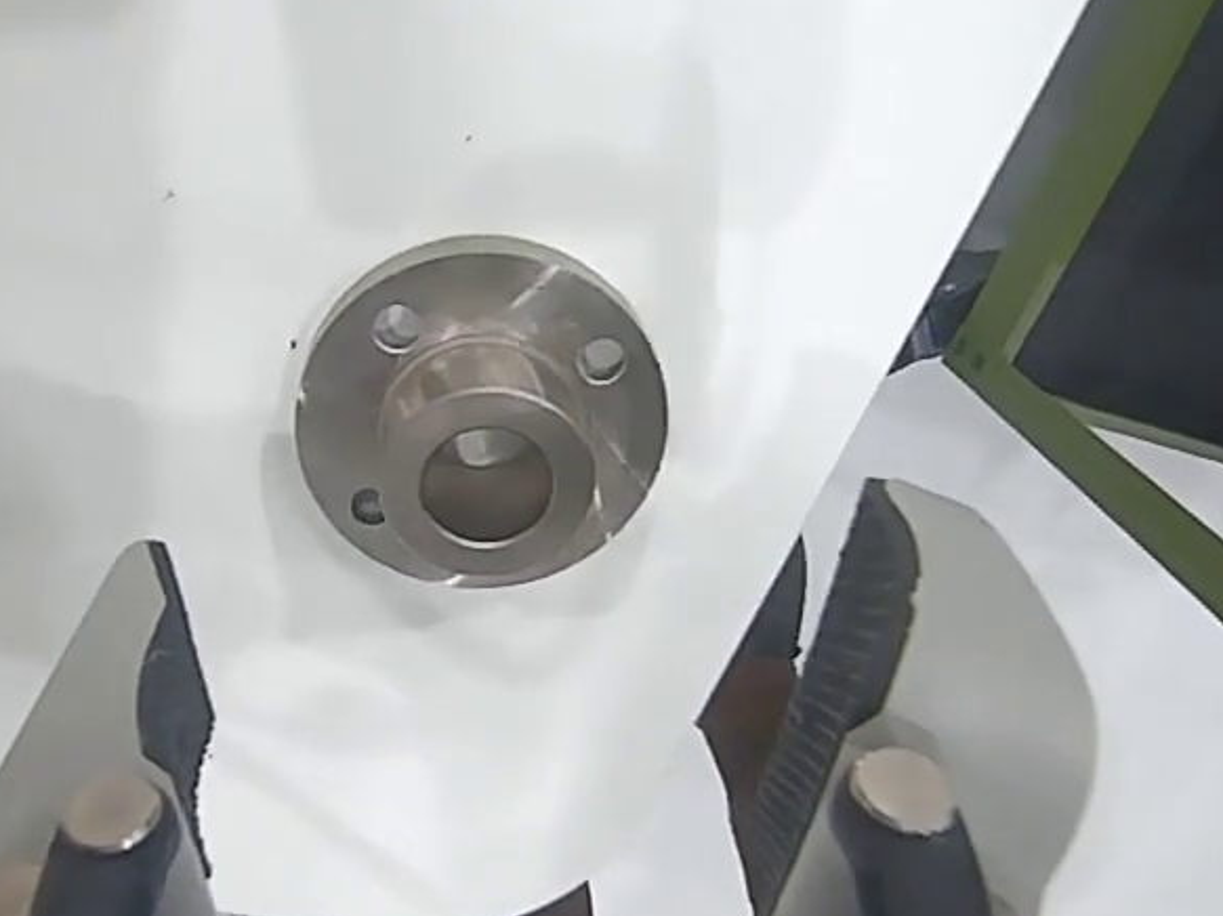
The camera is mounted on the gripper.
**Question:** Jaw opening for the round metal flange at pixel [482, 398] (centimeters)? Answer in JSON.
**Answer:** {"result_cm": 5.5}

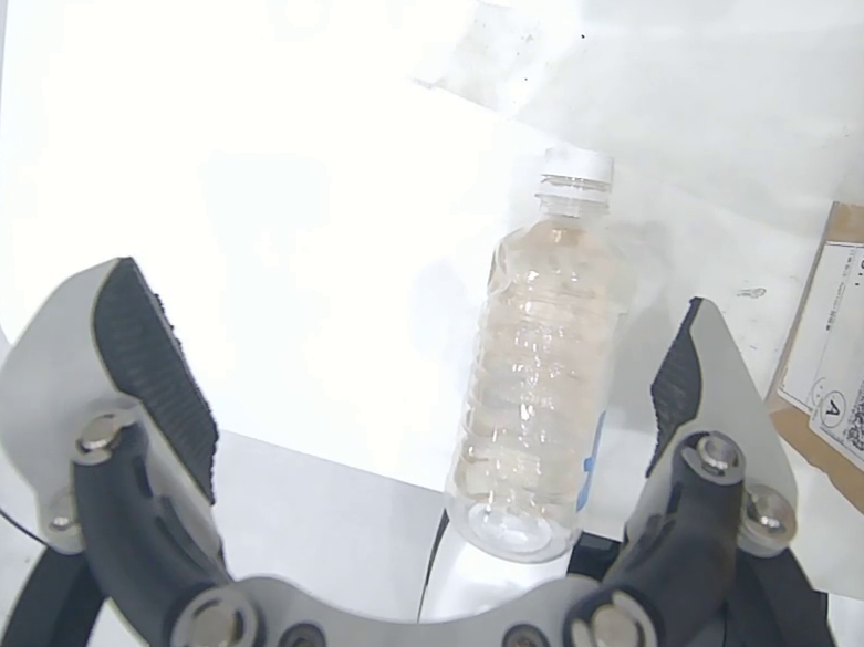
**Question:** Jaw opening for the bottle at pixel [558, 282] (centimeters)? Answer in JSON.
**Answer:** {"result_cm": 5.8}

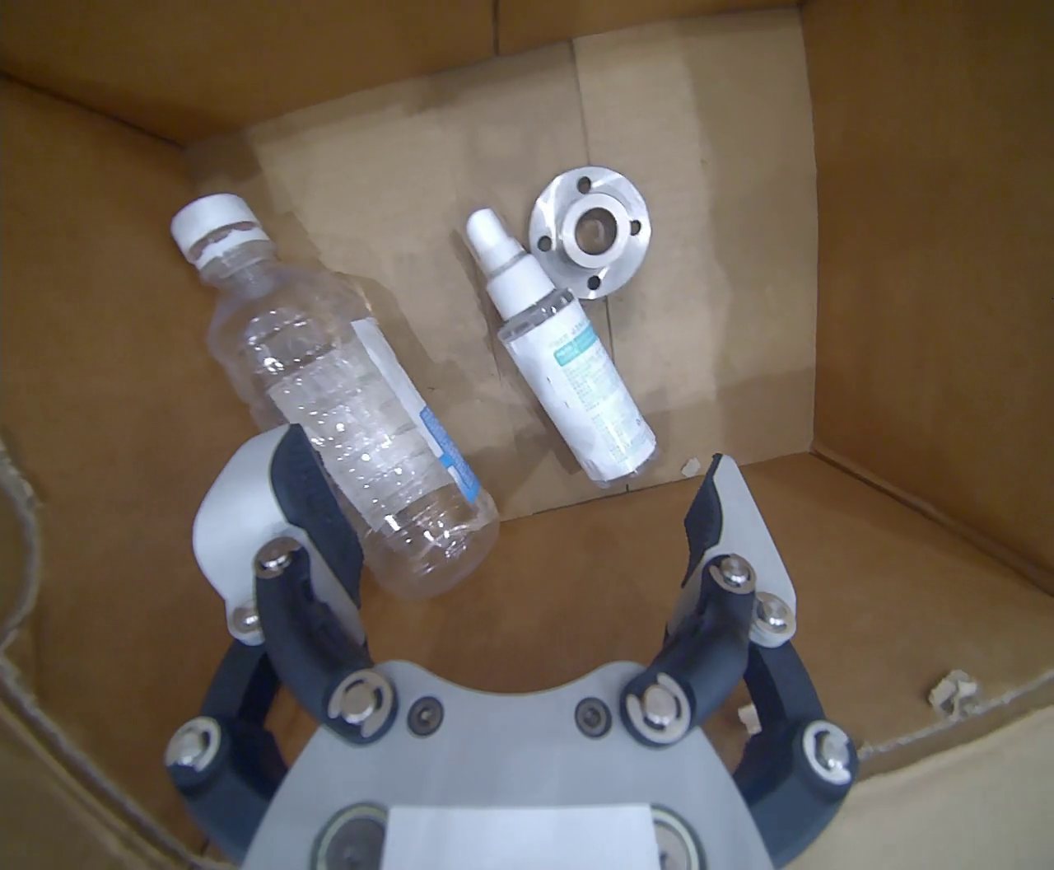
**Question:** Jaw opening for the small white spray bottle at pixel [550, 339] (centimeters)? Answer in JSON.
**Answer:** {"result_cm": 3.7}

